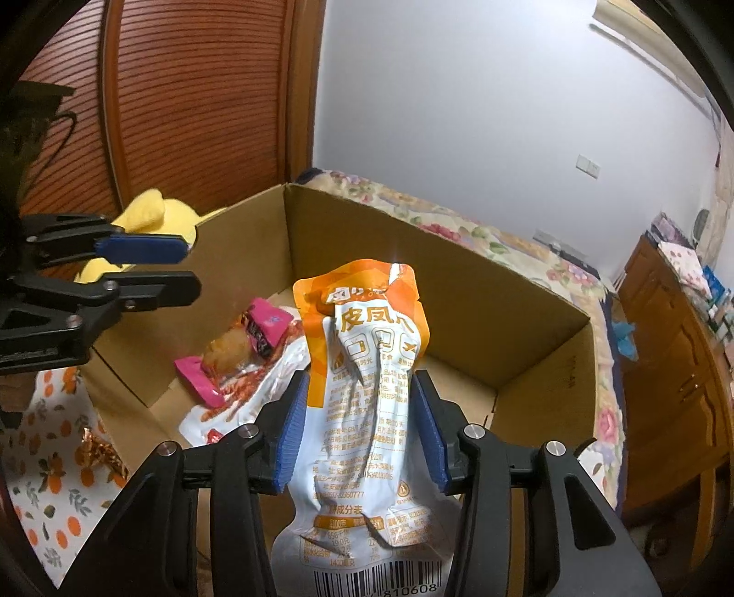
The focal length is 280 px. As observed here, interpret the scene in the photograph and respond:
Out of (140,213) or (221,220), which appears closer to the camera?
(221,220)

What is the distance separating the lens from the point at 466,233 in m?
1.051

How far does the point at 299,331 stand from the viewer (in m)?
0.245

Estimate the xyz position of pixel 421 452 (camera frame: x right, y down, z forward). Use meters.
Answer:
(0.022, 0.051, 0.087)

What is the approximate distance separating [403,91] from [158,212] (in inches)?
66.27

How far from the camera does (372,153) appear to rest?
1.844 m

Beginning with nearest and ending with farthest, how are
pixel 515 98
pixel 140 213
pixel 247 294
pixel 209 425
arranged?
1. pixel 209 425
2. pixel 247 294
3. pixel 140 213
4. pixel 515 98

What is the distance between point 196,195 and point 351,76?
1500 millimetres

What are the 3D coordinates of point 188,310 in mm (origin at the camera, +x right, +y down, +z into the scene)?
(-149, 5, 215)

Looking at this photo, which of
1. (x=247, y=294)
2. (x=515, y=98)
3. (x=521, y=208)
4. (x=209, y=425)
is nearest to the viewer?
(x=209, y=425)

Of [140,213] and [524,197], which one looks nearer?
[140,213]

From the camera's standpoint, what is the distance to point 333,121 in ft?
5.894

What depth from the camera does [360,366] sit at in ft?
0.347

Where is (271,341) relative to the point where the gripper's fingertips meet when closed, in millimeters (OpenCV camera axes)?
(-76, -5, 103)

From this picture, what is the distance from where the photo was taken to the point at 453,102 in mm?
1356

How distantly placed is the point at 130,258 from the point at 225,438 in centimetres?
12.9

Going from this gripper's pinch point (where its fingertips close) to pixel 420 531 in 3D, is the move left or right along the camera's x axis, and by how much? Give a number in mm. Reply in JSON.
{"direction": "right", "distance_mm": 17}

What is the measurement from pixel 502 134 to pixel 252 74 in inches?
56.59

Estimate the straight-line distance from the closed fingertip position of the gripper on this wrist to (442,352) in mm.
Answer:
159

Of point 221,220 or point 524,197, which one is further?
point 524,197

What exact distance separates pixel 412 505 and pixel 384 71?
207.4 cm

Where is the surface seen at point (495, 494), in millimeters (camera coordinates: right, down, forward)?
(32, 45, 50)

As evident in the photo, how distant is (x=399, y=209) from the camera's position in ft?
3.671

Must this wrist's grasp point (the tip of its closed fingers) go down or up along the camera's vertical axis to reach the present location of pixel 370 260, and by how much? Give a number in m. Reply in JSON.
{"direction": "up", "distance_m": 0.060}

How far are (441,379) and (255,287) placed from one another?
209mm

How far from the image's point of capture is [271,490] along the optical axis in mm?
63

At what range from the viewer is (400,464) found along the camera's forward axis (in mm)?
81
